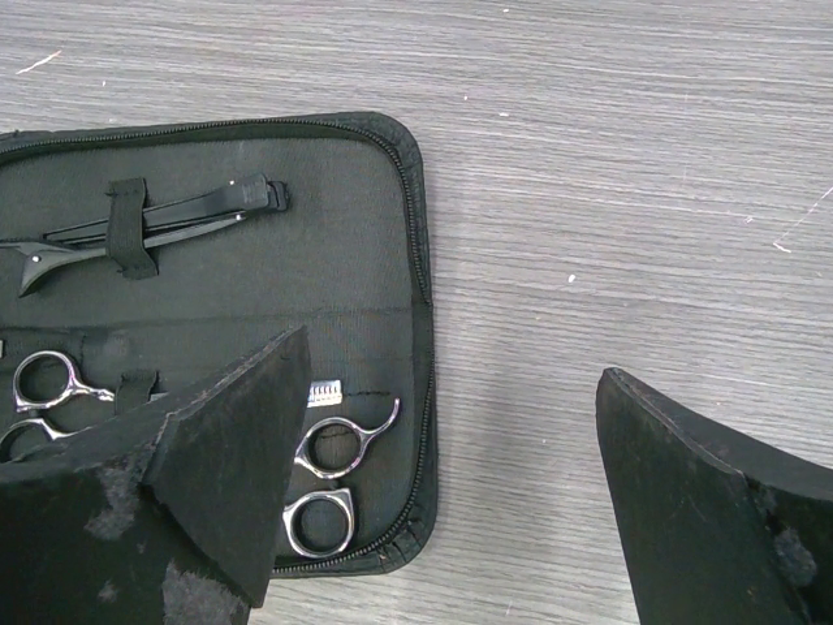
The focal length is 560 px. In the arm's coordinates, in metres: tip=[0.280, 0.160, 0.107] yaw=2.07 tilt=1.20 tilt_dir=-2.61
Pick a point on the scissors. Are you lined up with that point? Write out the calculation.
Scissors: pixel (340, 495)
Spot straight below the gripper: (467, 424)
Offset right in the picture ≈ -0.050 m
Offset up in the picture ≈ -0.030 m
Picture right, in the arm's axes = (cos(yaw), sin(yaw)) = (cos(2.07), sin(2.07)) = (-0.479, 0.878)
Picture up, in the arm's axes = (-sin(yaw), cos(yaw)) = (-0.878, -0.479)
Move = offset right · picture right + offset up · picture up = -0.050 · (-0.479, 0.878) + (-0.030) · (-0.878, -0.479) = (0.050, -0.030) m
Target = tip + move = (0.280, 0.160) + (0.050, -0.030) = (0.330, 0.130) m
Distance to move = √(0.050² + (-0.030)²) = 0.058 m
Lined up (within 0.02 m)? 0.058 ≥ 0.02, so no
